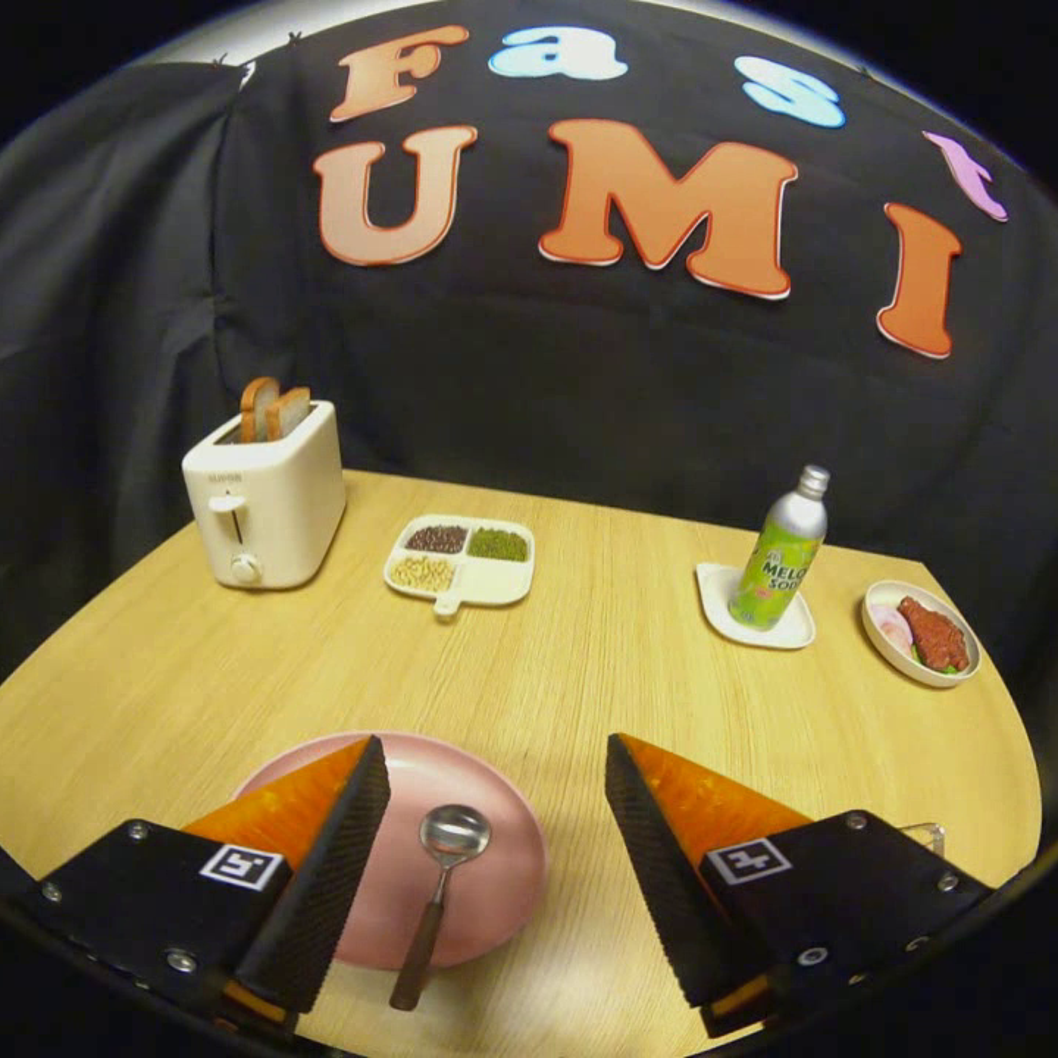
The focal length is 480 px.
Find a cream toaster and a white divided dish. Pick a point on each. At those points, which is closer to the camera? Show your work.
Cream toaster: at (266, 487), depth ≈ 42.6 cm
White divided dish: at (488, 578), depth ≈ 53.0 cm
Comparison: 42.6 < 53.0
Closer: cream toaster
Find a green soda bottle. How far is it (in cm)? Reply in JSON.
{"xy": [795, 519], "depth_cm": 39.3}
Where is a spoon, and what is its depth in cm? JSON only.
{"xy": [456, 832], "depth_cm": 25.1}
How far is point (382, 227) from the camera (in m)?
0.616
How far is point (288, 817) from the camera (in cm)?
9.1
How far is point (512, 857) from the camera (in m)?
0.246
